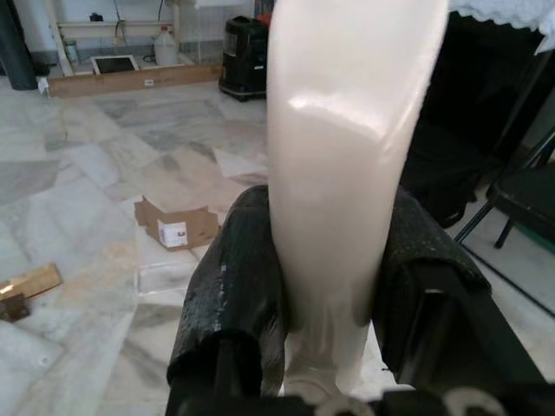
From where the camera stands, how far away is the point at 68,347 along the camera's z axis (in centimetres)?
83.2

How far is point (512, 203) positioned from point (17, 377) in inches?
47.48

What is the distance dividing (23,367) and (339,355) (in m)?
0.984

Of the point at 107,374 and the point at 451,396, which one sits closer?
the point at 451,396

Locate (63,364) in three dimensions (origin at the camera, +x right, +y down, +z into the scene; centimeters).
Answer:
(-48.9, 36.9, 80.3)

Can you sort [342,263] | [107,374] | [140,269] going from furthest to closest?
[140,269], [107,374], [342,263]

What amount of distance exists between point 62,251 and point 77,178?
388 mm

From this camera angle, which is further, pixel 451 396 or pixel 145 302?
pixel 145 302

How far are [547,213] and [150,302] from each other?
3.264 feet

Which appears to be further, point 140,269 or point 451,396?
point 140,269

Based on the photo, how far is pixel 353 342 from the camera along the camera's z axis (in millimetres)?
73

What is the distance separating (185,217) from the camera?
3.338 feet

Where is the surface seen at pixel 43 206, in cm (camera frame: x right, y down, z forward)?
(-79.1, 1.1, 118.9)

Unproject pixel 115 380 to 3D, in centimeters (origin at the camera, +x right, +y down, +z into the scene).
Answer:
(-36.3, 39.9, 78.9)

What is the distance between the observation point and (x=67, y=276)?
975mm

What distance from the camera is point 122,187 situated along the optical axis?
51.68 inches

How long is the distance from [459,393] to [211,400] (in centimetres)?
5.4

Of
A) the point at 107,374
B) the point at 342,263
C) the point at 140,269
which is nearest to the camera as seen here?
the point at 342,263

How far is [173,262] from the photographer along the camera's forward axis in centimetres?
105.6

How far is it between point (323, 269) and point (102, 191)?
4.538 ft

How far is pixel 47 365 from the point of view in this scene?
79.9 centimetres

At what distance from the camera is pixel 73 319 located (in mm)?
885

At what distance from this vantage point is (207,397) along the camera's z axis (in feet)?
0.269
